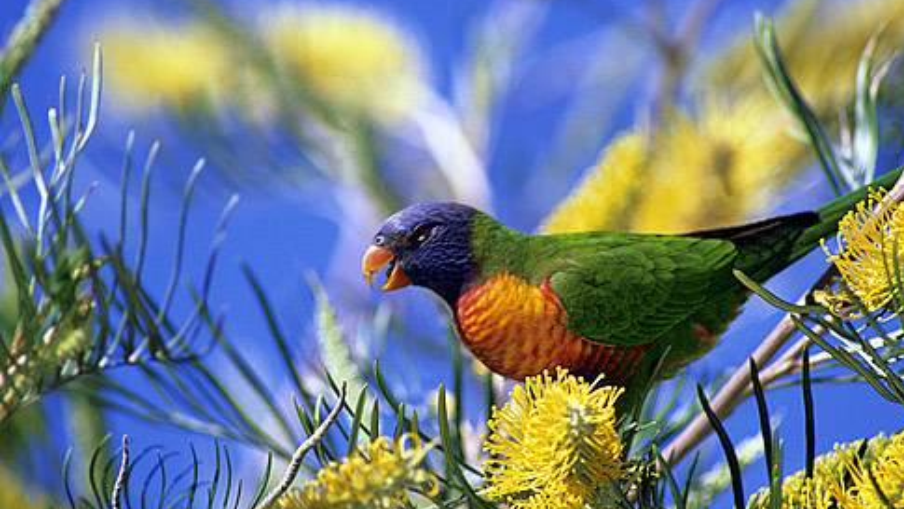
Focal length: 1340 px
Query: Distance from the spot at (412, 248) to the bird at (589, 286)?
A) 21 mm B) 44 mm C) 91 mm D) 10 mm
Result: C) 91 mm
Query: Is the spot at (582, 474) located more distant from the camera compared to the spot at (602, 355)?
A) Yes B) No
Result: B) No
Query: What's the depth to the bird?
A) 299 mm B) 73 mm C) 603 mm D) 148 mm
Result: C) 603 mm
